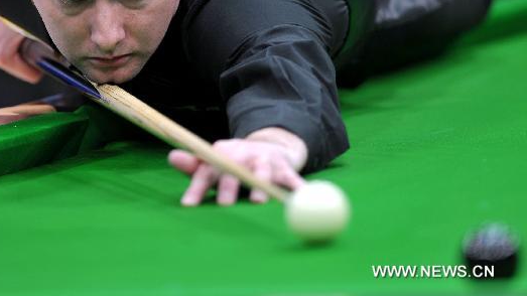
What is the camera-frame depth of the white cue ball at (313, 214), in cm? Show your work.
Opposite edges: (284, 210), (350, 210)
True span across the line of sight ≈ 6.4 cm
Apparent span = 350 − 284 = 66 px
Focal length ≈ 4290 px
Depth = focal length × true span ÷ apparent span = 4290 × 6.4 ÷ 66 = 416.0 cm
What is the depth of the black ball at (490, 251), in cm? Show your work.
Opposite edges: (461, 251), (519, 251)
True span across the line of sight ≈ 5.5 cm
Apparent span = 519 − 461 = 58 px
Depth = focal length × true span ÷ apparent span = 4290 × 5.5 ÷ 58 = 406.8 cm
